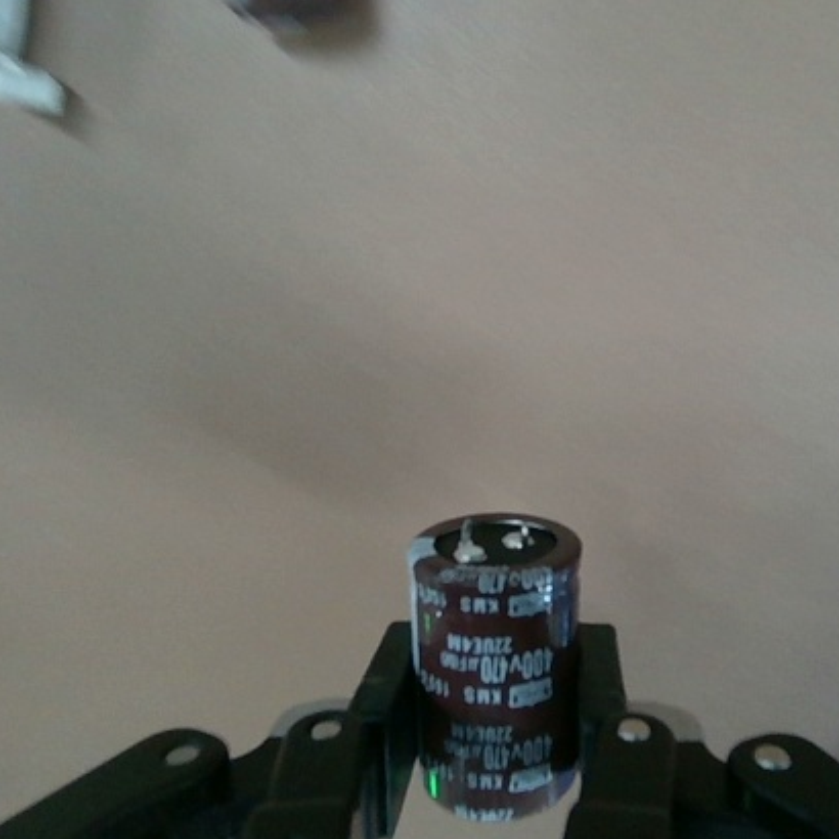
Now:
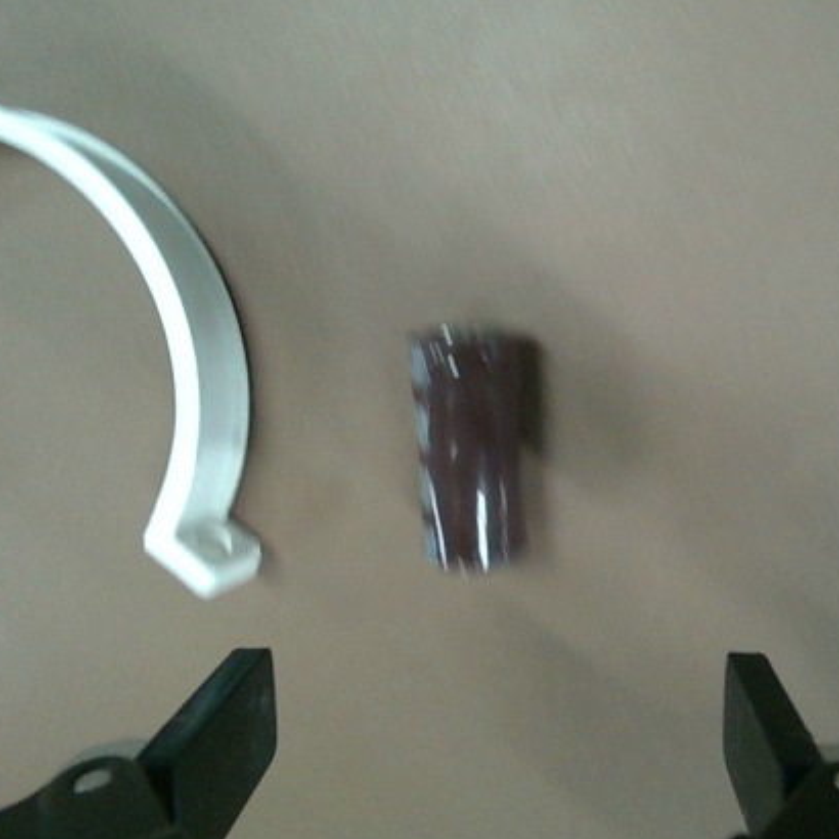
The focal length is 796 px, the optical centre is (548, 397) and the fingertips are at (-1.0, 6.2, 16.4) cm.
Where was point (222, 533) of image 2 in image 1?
[5, 60]
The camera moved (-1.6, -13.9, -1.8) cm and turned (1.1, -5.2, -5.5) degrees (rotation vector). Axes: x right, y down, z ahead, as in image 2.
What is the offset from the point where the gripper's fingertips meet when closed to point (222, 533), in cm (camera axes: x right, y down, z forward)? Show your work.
Match in image 1: (5, 60)
Lens distortion: small
Without the rotation = (5, 60) rotated by (-1.1, 5.2, 5.5) degrees = (140, 51)
Shift in y = 51 - 533 = -482 px
Pixels from centre = 51 - 397 = -346 px
Depth = (focal length · move down - pixels from centre · move ahead) / shift = (796 · (-13.9) - (-346) · (-1.8)) / (-482) = (-11064.4 - 622.8) / (-482) = -11687.2 / (-482) = 24.2 cm
Right of the camera ≈ -10.1 cm
Down from the camera ≈ 4.2 cm
Offset = (right, down, depth) - fingertips = (-10.1, 4.2, 24.2) - (-1.0, 6.2, 16.4) = (-9.1, -2.0, 7.8) cm
Between the fingers? no
